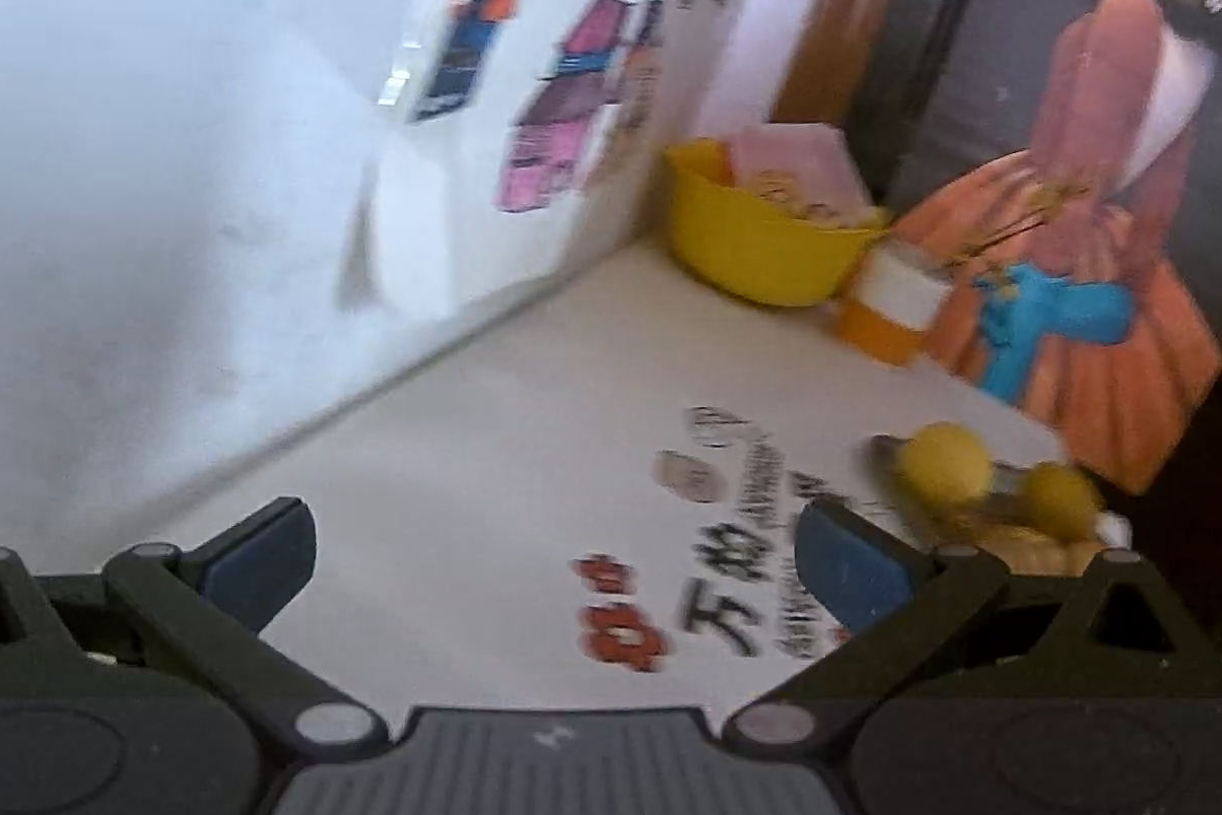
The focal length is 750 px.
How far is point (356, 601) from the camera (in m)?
0.204
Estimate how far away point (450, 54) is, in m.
0.243
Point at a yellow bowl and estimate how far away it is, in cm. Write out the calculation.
Position in the image: (732, 239)
Opposite edges: (672, 195), (850, 270)
Size in pixels = √((850 − 672)² + (270 − 195)²) = 193 px
Physical size ≈ 16.8 cm
Depth = focal length × physical size ÷ size in pixels = 750 × 16.8 ÷ 193 = 65.3 cm
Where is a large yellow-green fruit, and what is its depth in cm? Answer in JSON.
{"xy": [946, 463], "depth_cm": 37.5}
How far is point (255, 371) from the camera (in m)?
0.225
